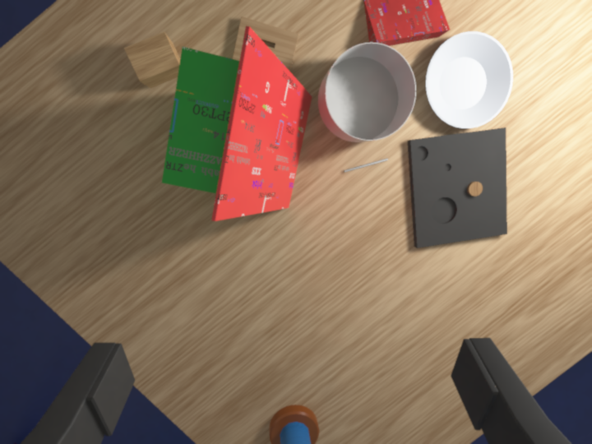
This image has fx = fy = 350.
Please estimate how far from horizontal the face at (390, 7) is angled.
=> 23°
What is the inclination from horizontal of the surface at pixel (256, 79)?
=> 68°
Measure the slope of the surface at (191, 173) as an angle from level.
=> 0°
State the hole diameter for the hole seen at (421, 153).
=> 2 centimeters
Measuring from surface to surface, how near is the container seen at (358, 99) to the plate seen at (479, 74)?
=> 4 centimeters
